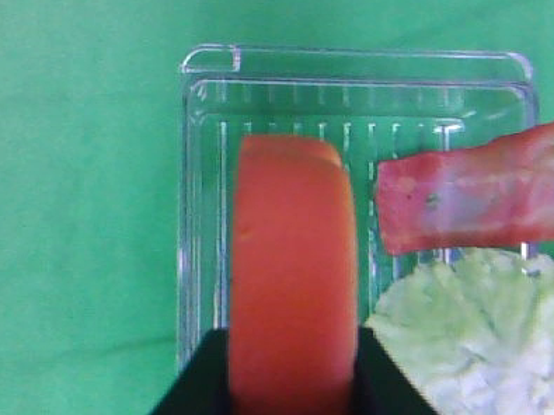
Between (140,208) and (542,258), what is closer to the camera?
(542,258)

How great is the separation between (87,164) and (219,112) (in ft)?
0.19

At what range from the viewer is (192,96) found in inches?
11.31

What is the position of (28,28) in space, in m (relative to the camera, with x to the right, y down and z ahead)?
(-0.099, -0.071, 0.277)

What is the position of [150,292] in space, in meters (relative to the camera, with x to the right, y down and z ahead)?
(-0.052, 0.035, 0.289)

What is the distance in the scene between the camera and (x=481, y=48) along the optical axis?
0.30 metres

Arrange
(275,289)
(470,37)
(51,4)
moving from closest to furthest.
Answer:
(275,289) → (51,4) → (470,37)

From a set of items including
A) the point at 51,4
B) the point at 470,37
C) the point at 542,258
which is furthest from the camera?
the point at 470,37

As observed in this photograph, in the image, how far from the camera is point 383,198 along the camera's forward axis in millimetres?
298

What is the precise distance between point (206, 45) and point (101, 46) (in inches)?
1.67

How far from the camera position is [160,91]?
0.29 meters

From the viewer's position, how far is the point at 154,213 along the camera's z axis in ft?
0.94

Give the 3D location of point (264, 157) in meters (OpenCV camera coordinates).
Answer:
(-0.002, -0.007, 0.103)

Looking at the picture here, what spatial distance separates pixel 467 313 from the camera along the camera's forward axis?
0.27 meters

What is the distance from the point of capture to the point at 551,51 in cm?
30.9

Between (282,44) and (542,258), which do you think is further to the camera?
(282,44)

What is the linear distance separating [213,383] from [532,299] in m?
0.19

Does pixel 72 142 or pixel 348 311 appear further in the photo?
pixel 72 142

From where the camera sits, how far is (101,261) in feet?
0.94

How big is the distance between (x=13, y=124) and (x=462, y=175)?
0.609ft

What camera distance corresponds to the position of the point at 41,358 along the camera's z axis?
284 millimetres

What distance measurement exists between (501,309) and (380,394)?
186mm

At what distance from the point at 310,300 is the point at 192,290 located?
0.20 meters
